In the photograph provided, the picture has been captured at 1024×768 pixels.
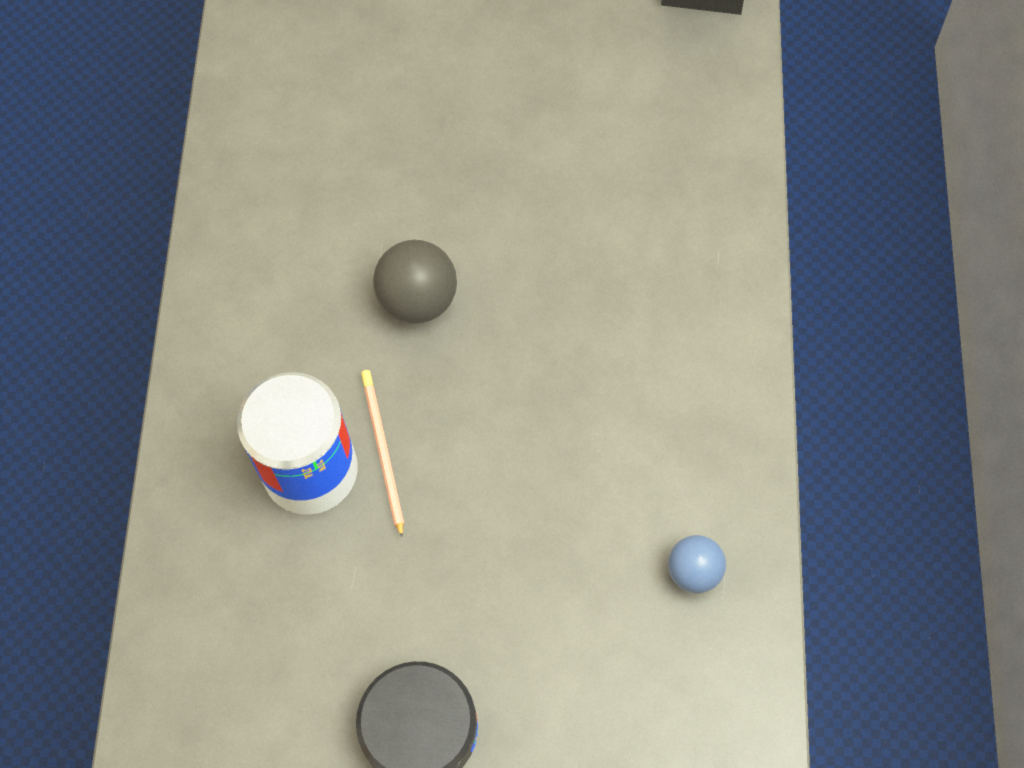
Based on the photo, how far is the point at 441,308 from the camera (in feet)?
3.911

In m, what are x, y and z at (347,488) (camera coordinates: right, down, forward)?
(-0.126, 0.080, 1.156)

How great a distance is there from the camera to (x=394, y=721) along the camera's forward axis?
1.063 meters

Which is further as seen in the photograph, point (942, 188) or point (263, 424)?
point (942, 188)

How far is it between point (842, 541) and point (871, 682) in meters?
0.167

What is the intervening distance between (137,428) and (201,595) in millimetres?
753

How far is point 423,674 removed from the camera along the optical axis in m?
1.076

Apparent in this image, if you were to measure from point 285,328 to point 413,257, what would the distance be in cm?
13.1

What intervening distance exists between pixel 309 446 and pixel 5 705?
0.845 m

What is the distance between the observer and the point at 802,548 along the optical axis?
1.767 meters

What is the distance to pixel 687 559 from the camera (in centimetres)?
109.9

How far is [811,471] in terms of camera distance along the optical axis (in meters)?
1.805

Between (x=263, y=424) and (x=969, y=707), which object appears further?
(x=969, y=707)

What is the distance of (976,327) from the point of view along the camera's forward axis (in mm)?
1796

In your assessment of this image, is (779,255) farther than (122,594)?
Yes

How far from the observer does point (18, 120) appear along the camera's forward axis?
2038 millimetres

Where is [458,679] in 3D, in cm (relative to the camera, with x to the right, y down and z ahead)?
(-3.8, 21.0, 107.7)

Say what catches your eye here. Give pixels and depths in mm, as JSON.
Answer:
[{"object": "ball", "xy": [415, 281], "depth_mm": 1171}, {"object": "pencil", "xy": [383, 451], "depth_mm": 1176}]
